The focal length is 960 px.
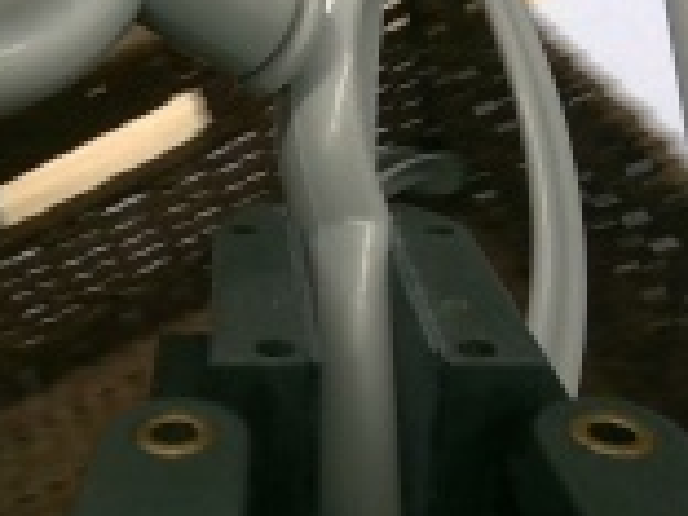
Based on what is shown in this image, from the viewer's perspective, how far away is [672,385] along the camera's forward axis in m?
0.306

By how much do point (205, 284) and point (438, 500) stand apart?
0.308 metres

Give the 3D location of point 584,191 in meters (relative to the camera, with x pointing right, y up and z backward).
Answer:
(0.072, 0.020, -0.296)

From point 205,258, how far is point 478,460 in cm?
30.7

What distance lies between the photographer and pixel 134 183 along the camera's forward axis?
338 mm

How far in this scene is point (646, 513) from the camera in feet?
0.218

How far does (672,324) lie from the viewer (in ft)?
0.947

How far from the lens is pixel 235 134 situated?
347 mm

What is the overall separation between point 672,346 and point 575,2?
0.223 meters

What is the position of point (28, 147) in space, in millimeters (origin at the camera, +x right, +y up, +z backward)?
(-104, 36, -305)

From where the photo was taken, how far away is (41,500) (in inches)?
13.29

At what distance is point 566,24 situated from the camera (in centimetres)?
45.2

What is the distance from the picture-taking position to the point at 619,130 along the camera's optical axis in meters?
0.264

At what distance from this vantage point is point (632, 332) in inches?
12.27

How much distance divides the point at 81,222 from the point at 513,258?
0.529 ft

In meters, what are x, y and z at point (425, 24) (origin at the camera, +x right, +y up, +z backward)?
(0.028, 0.083, -0.338)
